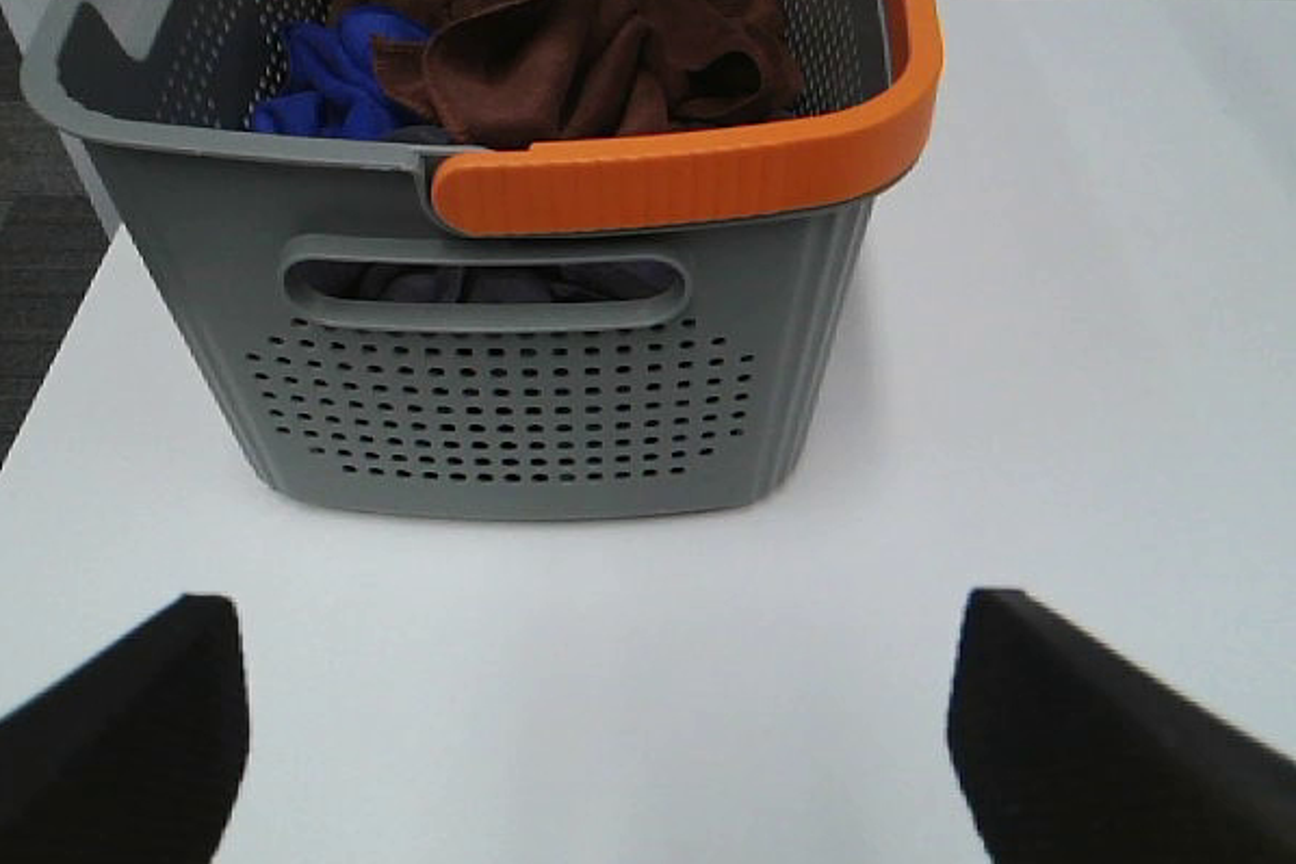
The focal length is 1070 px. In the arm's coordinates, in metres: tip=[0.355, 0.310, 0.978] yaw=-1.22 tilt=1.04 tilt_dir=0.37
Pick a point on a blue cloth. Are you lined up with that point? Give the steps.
Blue cloth: at (332, 76)
Spot straight below the gripper: below the image
Gap right in the image ≈ -0.122 m
Gap up in the image ≈ 0.360 m
Image right, in the arm's axes = (cos(yaw), sin(yaw)) = (cos(-1.22), sin(-1.22)) = (0.344, -0.939)
Image up, in the arm's axes = (-sin(yaw), cos(yaw)) = (0.939, 0.344)
Move = gap right · image right + gap up · image up = -0.122 · (0.344, -0.939) + 0.360 · (0.939, 0.344) = (0.296, 0.238) m
Target = tip + move = (0.355, 0.310) + (0.296, 0.238) = (0.651, 0.548) m
Length of the move = √(0.296² + 0.238²) = 0.380 m
Lined up (within 0.02 m)? 0.380 ≥ 0.02, so no
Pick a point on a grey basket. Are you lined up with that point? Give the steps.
Grey basket: at (540, 395)
Spot straight below the gripper: below the image
Gap right in the image ≈ -0.021 m
Gap up in the image ≈ 0.173 m
Image right, in the arm's axes = (cos(yaw), sin(yaw)) = (cos(-1.22), sin(-1.22)) = (0.344, -0.939)
Image up, in the arm's axes = (-sin(yaw), cos(yaw)) = (0.939, 0.344)
Move = gap right · image right + gap up · image up = -0.021 · (0.344, -0.939) + 0.173 · (0.939, 0.344) = (0.155, 0.079) m
Target = tip + move = (0.355, 0.310) + (0.155, 0.079) = (0.510, 0.389) m
Length of the move = √(0.155² + 0.079²) = 0.174 m
Lined up (within 0.02 m)? 0.174 ≥ 0.02, so no
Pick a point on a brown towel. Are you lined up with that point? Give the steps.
Brown towel: at (581, 22)
Spot straight below the gripper: below the image
Gap right in the image ≈ -0.008 m
Gap up in the image ≈ 0.320 m
Image right, in the arm's axes = (cos(yaw), sin(yaw)) = (cos(-1.22), sin(-1.22)) = (0.344, -0.939)
Image up, in the arm's axes = (-sin(yaw), cos(yaw)) = (0.939, 0.344)
Move = gap right · image right + gap up · image up = -0.008 · (0.344, -0.939) + 0.320 · (0.939, 0.344) = (0.298, 0.118) m
Target = tip + move = (0.355, 0.310) + (0.298, 0.118) = (0.653, 0.428) m
Length of the move = √(0.298² + 0.118²) = 0.321 m
Lined up (within 0.02 m)? 0.321 ≥ 0.02, so no
